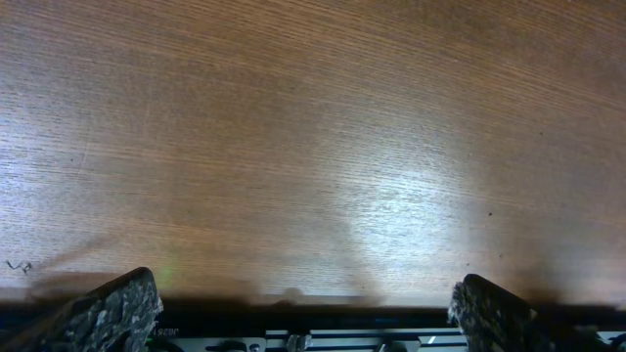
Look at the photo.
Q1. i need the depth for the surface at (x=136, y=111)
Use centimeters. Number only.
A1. 19.5

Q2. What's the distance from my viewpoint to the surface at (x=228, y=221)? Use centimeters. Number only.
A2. 24.7

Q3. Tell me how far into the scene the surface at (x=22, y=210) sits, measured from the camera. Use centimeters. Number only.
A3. 21.2

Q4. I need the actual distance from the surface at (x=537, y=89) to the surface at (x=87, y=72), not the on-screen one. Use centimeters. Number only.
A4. 30.6

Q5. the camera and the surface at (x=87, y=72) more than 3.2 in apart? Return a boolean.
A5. true

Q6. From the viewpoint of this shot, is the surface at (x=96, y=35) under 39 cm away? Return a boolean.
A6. true

